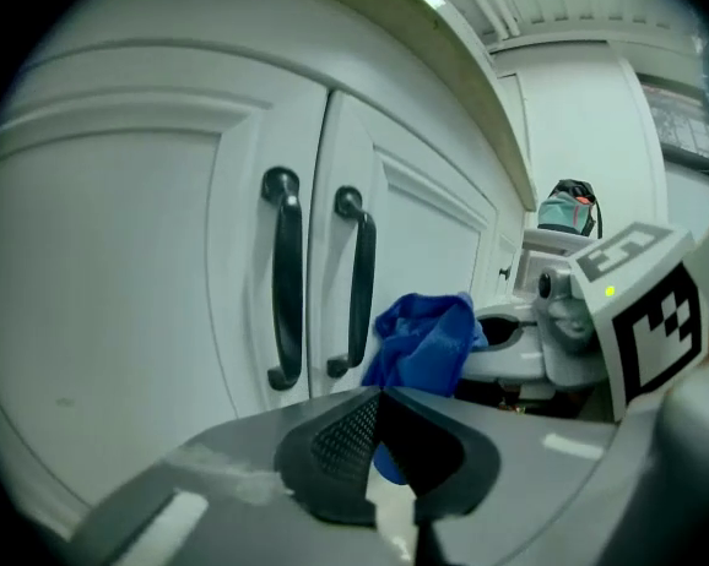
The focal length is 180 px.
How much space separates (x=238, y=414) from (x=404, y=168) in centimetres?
19.9

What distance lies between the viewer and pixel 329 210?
3.81 inches

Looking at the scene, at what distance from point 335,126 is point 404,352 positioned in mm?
141

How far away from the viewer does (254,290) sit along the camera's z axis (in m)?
0.087

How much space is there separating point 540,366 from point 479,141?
266 millimetres

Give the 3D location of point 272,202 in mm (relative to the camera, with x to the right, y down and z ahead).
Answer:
(-39, -38, 82)

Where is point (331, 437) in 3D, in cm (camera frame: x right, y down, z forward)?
(-1.0, 6.0, 6.0)

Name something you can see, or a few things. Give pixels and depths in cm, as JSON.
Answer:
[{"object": "handles", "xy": [286, 282], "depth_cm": 7.3}]

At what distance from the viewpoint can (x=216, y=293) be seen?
0.078 metres

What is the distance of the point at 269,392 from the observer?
9.9cm

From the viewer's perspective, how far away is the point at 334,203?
9.7 centimetres

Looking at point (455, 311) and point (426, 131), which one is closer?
point (455, 311)

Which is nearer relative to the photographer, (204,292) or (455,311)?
(204,292)

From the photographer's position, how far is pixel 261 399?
0.321ft

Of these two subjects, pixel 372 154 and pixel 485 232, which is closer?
pixel 372 154

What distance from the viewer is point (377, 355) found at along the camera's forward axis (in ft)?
0.476

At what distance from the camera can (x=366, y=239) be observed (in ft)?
0.290

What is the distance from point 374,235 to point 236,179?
0.070 meters
